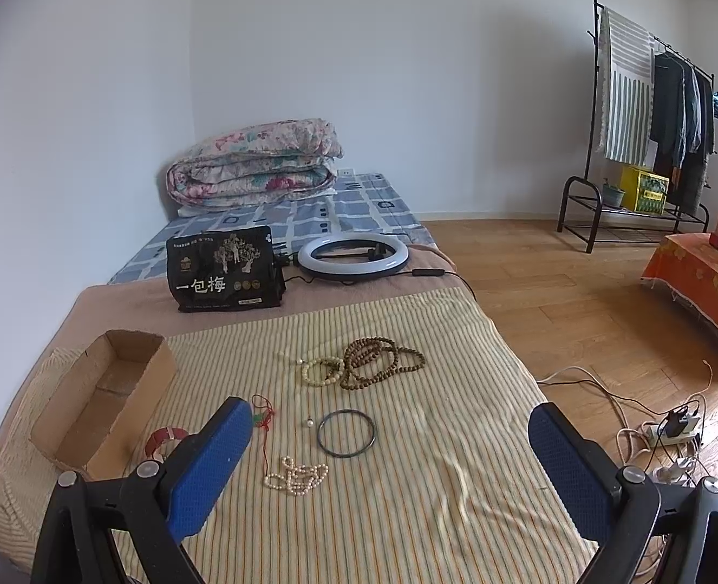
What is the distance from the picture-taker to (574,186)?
1.686 m

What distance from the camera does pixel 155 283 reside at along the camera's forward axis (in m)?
0.739

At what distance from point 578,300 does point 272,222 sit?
1214mm

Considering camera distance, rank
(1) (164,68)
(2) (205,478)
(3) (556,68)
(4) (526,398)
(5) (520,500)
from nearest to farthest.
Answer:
(2) (205,478) → (5) (520,500) → (4) (526,398) → (1) (164,68) → (3) (556,68)

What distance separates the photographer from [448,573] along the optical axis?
0.710 feet

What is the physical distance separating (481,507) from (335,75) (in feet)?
5.955

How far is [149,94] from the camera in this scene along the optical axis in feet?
3.241

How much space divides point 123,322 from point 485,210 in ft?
6.438

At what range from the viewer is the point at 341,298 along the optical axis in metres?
0.638

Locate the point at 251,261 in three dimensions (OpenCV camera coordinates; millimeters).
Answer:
(-200, -56, 596)

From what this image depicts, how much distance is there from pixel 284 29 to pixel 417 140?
3.184 feet

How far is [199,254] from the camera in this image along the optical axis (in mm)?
594

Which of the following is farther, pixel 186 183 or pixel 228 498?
pixel 186 183

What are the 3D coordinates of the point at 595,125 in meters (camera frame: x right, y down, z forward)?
(1.304, -0.964, 1.353)

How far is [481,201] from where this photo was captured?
1909mm

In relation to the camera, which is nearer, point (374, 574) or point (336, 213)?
point (374, 574)

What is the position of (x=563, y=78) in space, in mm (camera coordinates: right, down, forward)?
(1234, -1355, 1469)

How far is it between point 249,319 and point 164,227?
3.069ft

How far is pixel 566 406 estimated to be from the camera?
730mm

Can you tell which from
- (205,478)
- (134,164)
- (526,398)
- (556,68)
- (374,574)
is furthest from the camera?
(556,68)

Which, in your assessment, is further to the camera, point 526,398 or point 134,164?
point 134,164

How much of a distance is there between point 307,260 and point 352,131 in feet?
3.992

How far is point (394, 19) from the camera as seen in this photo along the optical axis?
1.314 metres
